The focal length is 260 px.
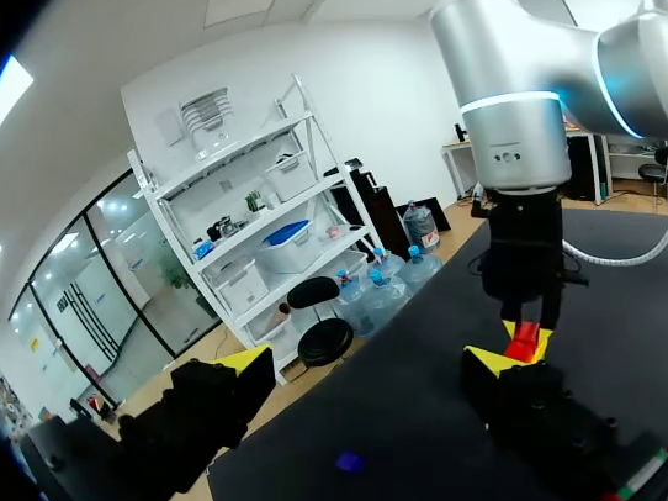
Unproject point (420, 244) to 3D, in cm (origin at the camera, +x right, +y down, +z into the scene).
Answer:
(76.6, -5.1, 220.9)

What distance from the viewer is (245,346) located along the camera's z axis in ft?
4.836

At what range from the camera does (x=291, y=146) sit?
191.8cm

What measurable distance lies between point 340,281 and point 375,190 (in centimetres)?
83.3

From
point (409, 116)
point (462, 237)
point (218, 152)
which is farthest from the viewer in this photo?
point (409, 116)

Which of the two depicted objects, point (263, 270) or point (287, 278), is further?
point (263, 270)

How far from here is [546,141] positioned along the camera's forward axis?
13.6 centimetres

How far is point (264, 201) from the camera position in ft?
5.162

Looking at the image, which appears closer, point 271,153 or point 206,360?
point 271,153

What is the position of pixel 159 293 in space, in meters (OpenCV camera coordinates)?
(-2.188, 0.505, 2.669)

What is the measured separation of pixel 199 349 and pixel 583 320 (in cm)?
335.0

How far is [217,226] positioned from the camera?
4.687 ft

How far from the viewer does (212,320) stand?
10.092ft

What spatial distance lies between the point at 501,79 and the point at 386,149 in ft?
7.613

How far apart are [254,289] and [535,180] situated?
1.520 m

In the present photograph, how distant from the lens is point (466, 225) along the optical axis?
2.251 metres

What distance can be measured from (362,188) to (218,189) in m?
1.142

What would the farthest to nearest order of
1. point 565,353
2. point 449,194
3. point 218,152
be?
point 449,194 > point 218,152 > point 565,353

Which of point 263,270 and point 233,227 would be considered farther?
point 263,270

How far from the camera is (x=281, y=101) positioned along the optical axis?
1722 mm

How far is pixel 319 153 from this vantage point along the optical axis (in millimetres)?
2055

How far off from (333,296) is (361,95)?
181.8cm

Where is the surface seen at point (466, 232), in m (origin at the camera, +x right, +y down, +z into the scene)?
(1.197, -0.168, 2.139)
